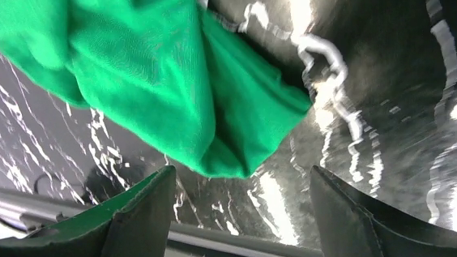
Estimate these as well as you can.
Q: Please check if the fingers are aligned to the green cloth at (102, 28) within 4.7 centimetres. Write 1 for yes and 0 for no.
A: 0
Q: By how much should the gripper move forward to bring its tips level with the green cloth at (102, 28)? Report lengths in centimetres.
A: 7.0 centimetres
